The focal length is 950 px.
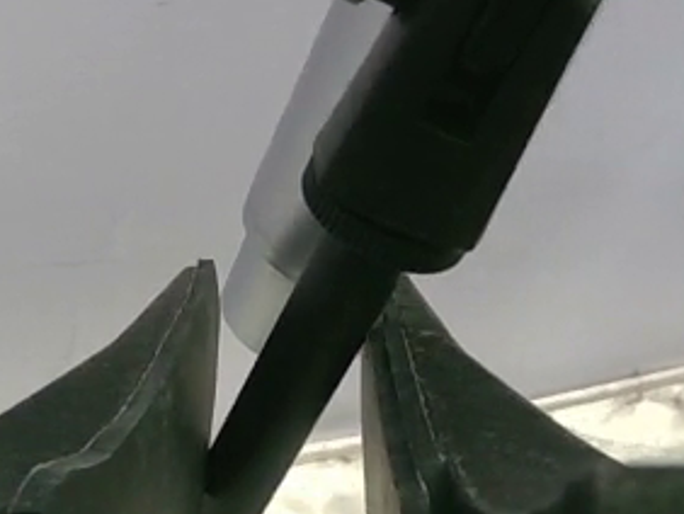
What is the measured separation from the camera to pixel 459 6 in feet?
0.29

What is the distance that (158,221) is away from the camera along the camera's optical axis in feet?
0.96

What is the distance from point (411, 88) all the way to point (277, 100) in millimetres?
191

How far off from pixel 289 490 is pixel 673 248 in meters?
0.26

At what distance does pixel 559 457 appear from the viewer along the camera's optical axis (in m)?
0.08

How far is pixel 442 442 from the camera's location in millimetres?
84

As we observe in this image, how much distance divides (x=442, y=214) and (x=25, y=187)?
7.16 inches

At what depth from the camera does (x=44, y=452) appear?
81 mm

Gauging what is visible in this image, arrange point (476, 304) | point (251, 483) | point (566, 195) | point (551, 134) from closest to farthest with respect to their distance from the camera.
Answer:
point (251, 483) < point (551, 134) < point (566, 195) < point (476, 304)

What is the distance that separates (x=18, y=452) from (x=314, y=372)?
4.4cm

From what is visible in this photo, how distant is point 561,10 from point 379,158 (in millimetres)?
24

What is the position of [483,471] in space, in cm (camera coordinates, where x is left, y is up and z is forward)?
(-1.1, -1.7, 7.7)

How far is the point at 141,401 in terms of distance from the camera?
9.4 centimetres

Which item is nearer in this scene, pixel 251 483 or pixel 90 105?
pixel 251 483

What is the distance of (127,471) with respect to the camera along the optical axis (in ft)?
0.25

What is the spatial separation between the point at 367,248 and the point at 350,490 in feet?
1.08

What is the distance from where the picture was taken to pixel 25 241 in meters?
0.27

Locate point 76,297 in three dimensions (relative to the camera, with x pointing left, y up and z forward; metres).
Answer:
(0.083, -0.012, 0.298)

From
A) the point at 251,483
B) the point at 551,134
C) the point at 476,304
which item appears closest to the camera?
the point at 251,483

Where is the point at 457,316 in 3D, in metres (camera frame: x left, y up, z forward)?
(-0.053, -0.027, 0.441)

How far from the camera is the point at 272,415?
0.400 ft

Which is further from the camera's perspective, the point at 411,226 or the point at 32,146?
the point at 32,146

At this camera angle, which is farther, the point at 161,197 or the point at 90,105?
the point at 161,197
